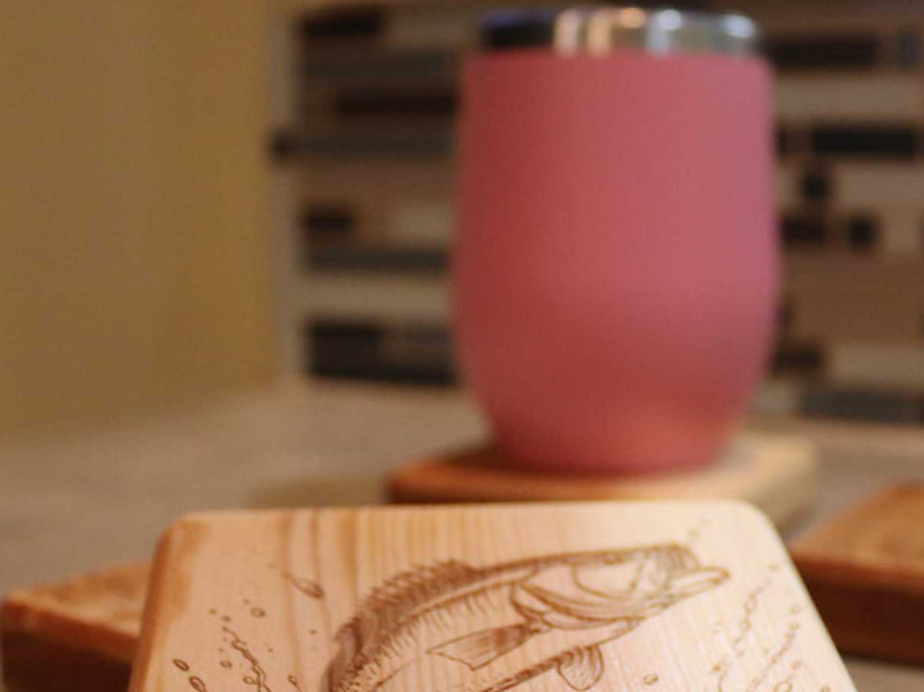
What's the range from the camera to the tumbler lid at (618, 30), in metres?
The depth is 0.488 m.

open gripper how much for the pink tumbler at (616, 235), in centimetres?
It measures about 7.9 cm.

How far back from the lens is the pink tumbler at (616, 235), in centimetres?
Maybe 49.8 cm.

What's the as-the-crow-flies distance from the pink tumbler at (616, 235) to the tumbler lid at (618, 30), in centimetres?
About 4.9 cm apart.

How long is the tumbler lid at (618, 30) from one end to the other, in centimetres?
Looks like 6.7 cm.

